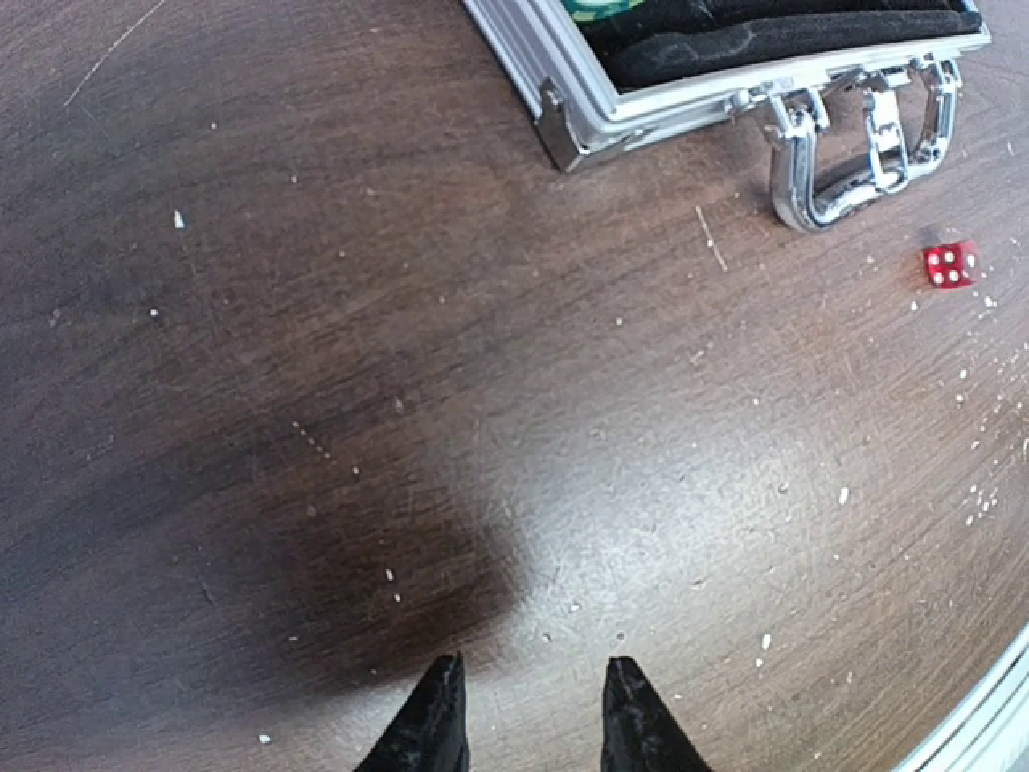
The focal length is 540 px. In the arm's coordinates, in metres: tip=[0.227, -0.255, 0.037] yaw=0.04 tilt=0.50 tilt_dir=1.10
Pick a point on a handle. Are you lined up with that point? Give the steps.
Handle: pixel (880, 176)
Spot straight below the gripper: (501, 626)
Error right in the picture ≈ 0.112 m
Error up in the picture ≈ 0.122 m
Picture right, in the arm's axes = (cos(yaw), sin(yaw)) = (cos(0.04), sin(0.04)) = (0.999, 0.040)
Picture up, in the arm's axes = (-sin(yaw), cos(yaw)) = (-0.040, 0.999)
Move = error right × picture right + error up × picture up = 0.112 × (0.999, 0.040) + 0.122 × (-0.040, 0.999) = (0.107, 0.126) m
Goal = tip + move = (0.227, -0.255) + (0.107, 0.126) = (0.334, -0.129) m
Length of the move = √(0.107² + 0.126²) = 0.165 m
Lined up (within 0.02 m)? 0.165 ≥ 0.02, so no
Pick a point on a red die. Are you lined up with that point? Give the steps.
Red die: pixel (949, 261)
Spot straight below the gripper: (501, 626)
Error right in the picture ≈ 0.155 m
Error up in the picture ≈ 0.103 m
Picture right, in the arm's axes = (cos(yaw), sin(yaw)) = (cos(0.04), sin(0.04)) = (0.999, 0.040)
Picture up, in the arm's axes = (-sin(yaw), cos(yaw)) = (-0.040, 0.999)
Move = error right × picture right + error up × picture up = 0.155 × (0.999, 0.040) + 0.103 × (-0.040, 0.999) = (0.151, 0.109) m
Goal = tip + move = (0.227, -0.255) + (0.151, 0.109) = (0.378, -0.146) m
Length of the move = √(0.151² + 0.109²) = 0.186 m
Lined up (within 0.02 m)? 0.186 ≥ 0.02, so no
